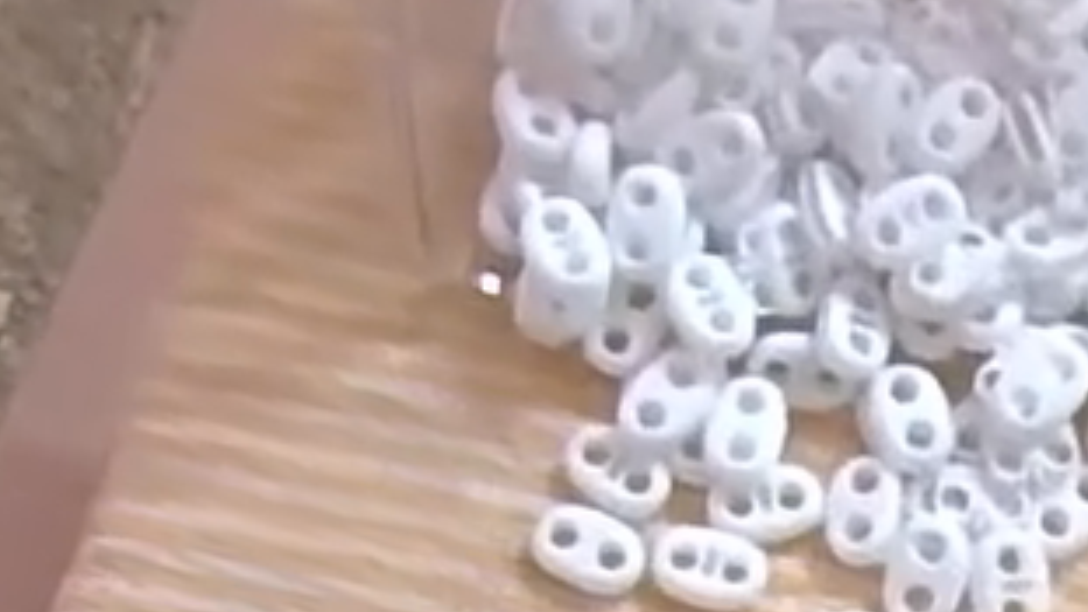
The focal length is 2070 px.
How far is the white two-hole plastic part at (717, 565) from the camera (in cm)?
39.9
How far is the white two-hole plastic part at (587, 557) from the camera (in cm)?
40.2
